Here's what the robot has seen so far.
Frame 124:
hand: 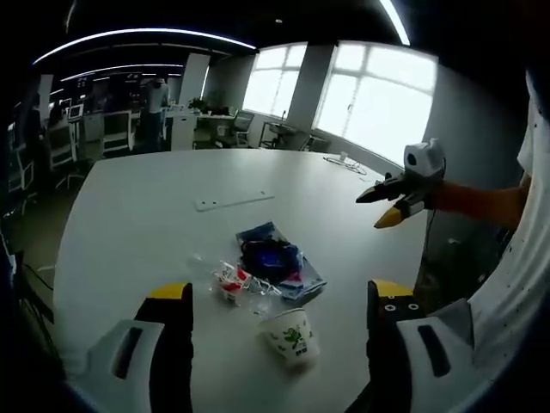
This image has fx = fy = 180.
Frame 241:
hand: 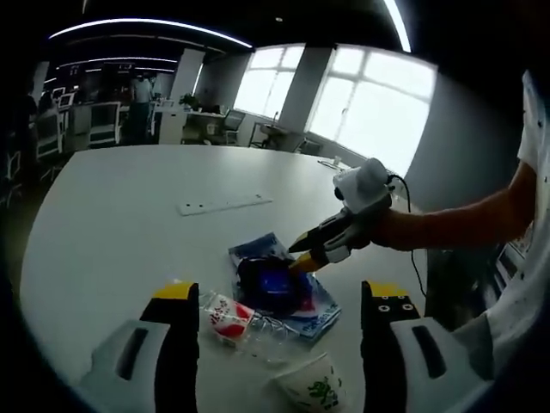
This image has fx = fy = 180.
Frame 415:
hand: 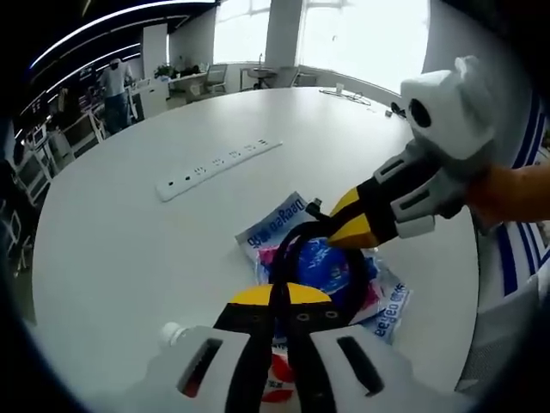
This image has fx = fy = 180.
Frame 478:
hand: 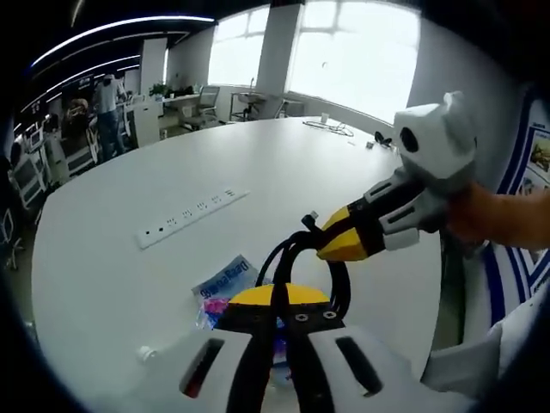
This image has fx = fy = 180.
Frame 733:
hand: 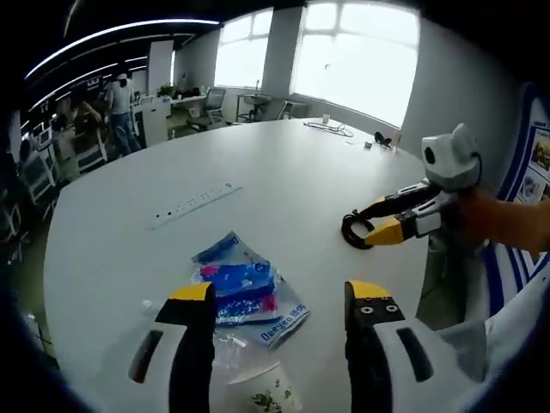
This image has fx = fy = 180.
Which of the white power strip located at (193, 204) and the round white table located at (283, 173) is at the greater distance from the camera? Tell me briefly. The round white table.
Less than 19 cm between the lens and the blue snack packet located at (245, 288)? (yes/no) No.
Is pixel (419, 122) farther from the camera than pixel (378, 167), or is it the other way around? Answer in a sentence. The more distant is pixel (419, 122).
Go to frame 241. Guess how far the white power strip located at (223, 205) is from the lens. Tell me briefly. 46.4 cm, roughly.
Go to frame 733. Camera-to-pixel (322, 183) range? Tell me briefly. Approximately 62.3 cm.
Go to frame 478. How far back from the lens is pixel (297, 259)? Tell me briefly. Depth: 33.0 cm.
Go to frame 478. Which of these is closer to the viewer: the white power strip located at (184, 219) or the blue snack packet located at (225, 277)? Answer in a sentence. The blue snack packet sits closer.
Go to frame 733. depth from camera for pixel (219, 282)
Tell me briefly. Maybe 26.6 cm.
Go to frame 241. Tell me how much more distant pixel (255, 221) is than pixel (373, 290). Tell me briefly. Roughly 35.7 cm farther from the camera.
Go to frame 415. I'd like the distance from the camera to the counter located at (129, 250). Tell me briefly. 18.2 cm.
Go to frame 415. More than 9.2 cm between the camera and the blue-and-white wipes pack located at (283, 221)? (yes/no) Yes.
